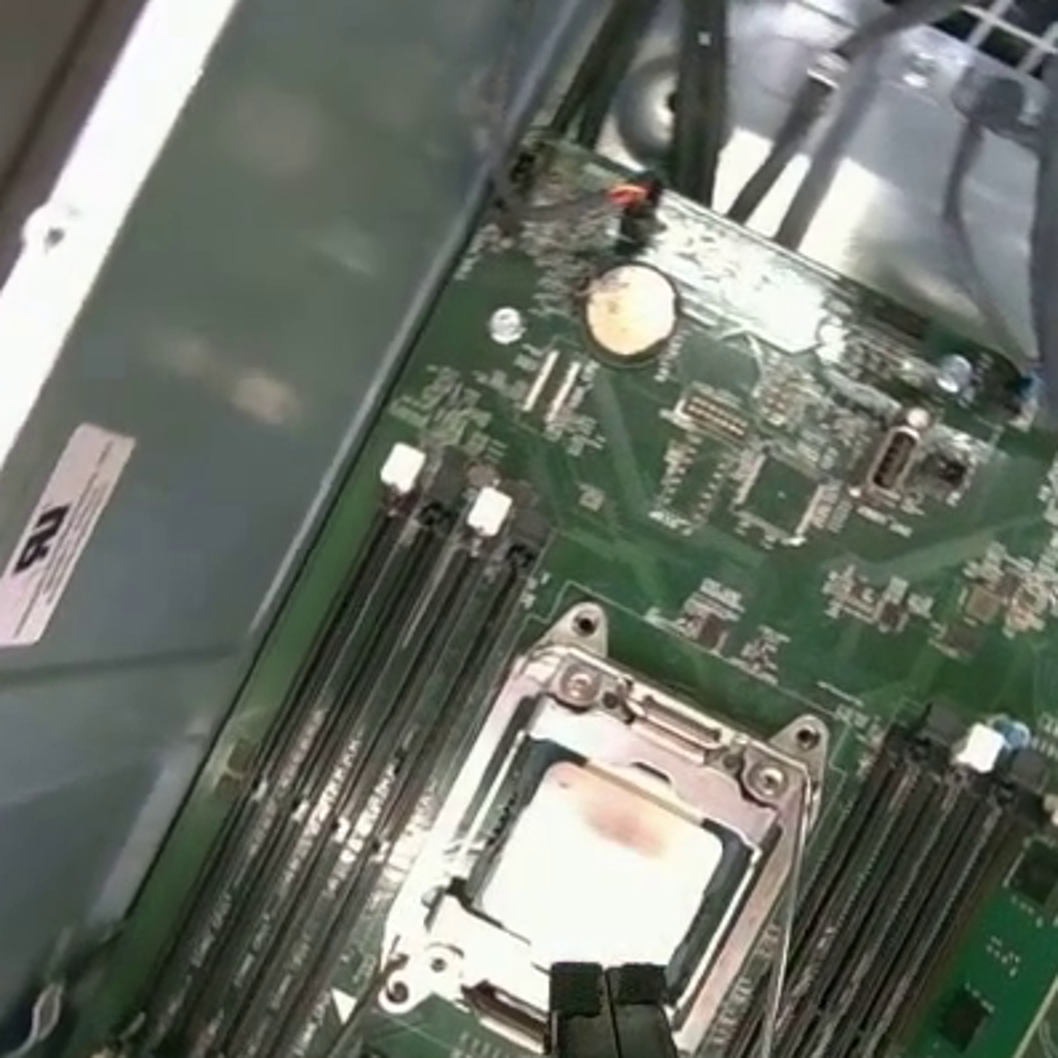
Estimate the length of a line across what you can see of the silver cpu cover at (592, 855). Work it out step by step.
True size ≈ 7.6 cm
Endpoints: (450, 789), (757, 932)
Size in pixels = sqrt((757 - 450)^2 + (932 - 789)^2) = 339 px
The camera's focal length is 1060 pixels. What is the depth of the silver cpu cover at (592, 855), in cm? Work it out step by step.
Depth = focal length * true size / size in pixels = 1060 * 7.6 / 339 = 23.8 cm
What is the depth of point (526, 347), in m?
0.239
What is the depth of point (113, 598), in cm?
15.6
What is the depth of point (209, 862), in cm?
23.7
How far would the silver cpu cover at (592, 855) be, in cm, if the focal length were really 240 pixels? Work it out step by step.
Depth = focal length * true size / size in pixels = 240 * 7.6 / 339 = 5.4 cm
